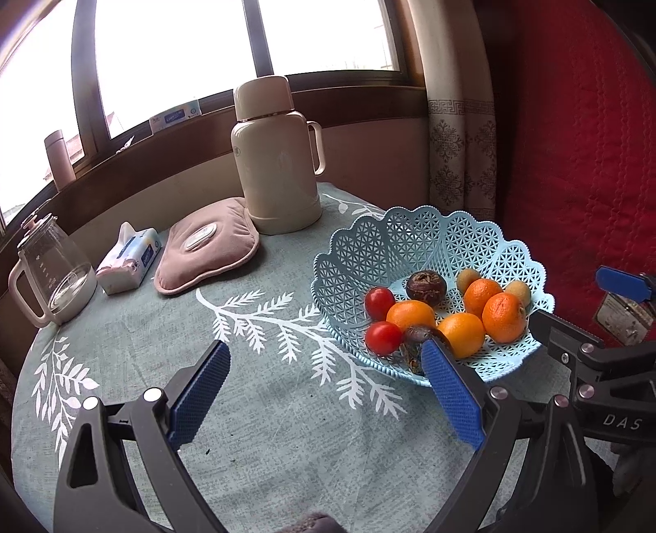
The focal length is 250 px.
**Let me know the depth of the cream thermos jug at (277, 152). Use inches. Tell me briefly.**
About 12.8 in from the camera.

**Is it the case that the light blue lattice basket at (410, 234) lies farther from the camera than the spot at pixel (485, 448)? Write 1 for yes and 0 for no.**
1

**Along the viewing direction, how far away is the pink cushion at (209, 244) in inches? Tell me briefly.**
12.6 in or so.

**How far away from the viewer does the tissue pack at (129, 260) sit in inches? Tell me briefly.**
12.6 in.

**The spot at pixel (466, 458) — depth in inches? Answer in a sentence.**
It's 4.5 in away.

**Quick one: the spot at pixel (291, 151) or the spot at pixel (431, 158), which is farther out from the camera? Answer in a sentence.**
The spot at pixel (431, 158) is the farther one.

